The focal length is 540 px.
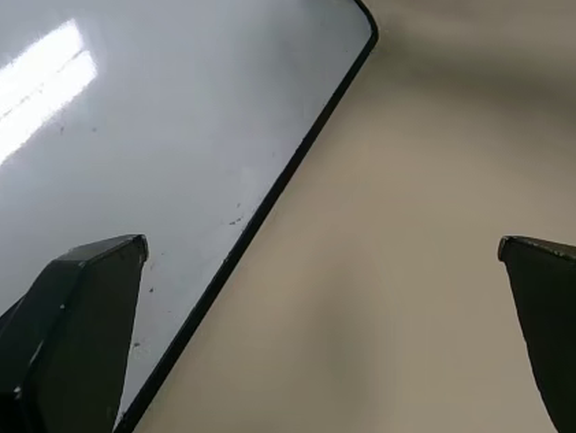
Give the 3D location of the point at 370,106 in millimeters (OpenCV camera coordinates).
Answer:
(39, -53, 259)

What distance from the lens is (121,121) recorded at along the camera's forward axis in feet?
0.57

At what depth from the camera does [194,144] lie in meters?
0.19

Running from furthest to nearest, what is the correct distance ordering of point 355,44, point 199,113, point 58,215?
point 355,44
point 199,113
point 58,215

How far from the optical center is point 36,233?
5.81 inches

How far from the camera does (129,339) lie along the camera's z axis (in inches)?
3.71

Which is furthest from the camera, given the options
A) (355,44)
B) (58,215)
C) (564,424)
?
(355,44)

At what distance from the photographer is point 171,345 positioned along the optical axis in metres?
0.16

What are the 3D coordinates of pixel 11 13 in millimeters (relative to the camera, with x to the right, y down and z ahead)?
(-83, -61, 159)

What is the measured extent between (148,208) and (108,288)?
9.2cm

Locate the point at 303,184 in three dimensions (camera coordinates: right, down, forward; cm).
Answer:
(0.6, -1.3, 22.6)

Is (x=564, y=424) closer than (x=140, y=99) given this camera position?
Yes

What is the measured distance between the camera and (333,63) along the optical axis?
9.80 inches

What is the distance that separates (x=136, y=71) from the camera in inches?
7.14

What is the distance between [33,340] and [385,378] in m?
0.14

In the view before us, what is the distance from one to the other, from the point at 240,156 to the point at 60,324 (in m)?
0.14

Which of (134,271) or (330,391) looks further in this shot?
(330,391)

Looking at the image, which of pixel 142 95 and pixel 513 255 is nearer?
pixel 513 255

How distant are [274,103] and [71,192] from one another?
0.09 metres

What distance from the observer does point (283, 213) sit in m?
0.21

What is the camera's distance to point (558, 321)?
0.09 metres

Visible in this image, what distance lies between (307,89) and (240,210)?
0.232 feet

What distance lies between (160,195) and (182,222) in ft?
0.04
